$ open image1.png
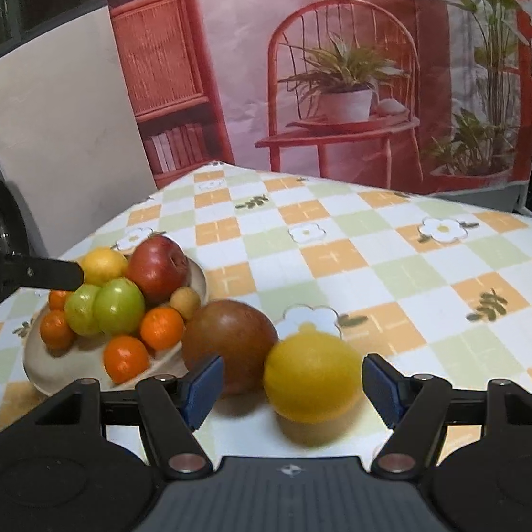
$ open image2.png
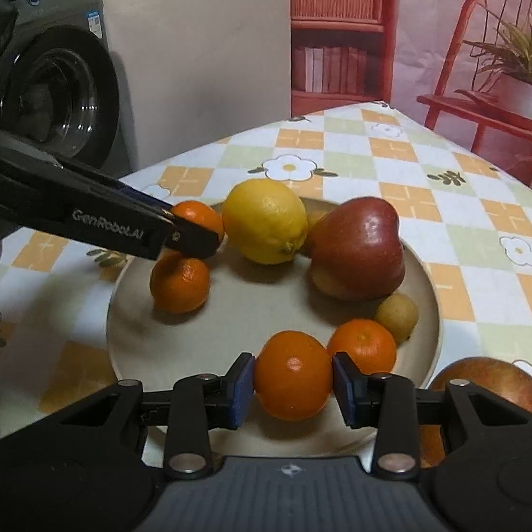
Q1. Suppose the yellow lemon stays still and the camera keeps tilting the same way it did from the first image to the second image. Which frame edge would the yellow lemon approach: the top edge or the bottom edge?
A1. the top edge

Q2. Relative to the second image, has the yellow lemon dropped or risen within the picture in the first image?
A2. dropped

